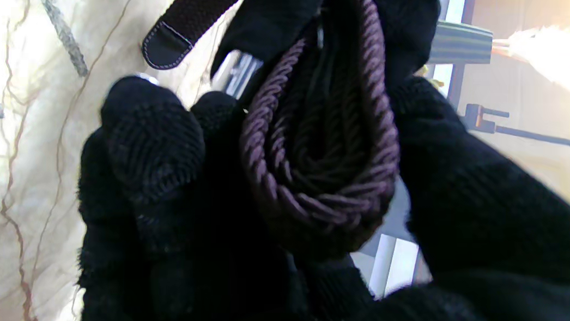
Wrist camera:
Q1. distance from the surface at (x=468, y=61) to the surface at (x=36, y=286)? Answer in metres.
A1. about 0.633 metres

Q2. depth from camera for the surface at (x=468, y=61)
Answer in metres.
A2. about 0.519 metres

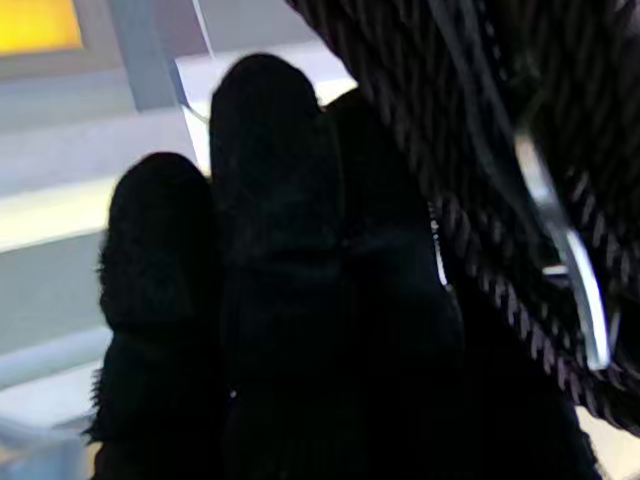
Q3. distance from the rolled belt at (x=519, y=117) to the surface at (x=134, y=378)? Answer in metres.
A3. about 0.071 metres

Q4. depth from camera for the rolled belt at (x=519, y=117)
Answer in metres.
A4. about 0.074 metres

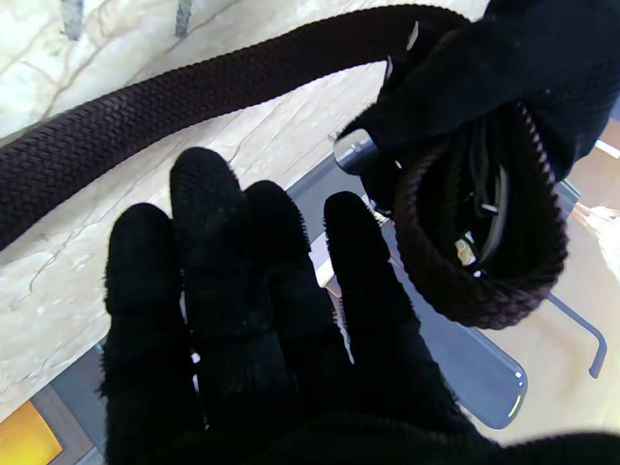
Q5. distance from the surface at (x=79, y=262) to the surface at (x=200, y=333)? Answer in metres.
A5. about 0.236 metres

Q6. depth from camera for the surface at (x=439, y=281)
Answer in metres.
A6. about 0.103 metres

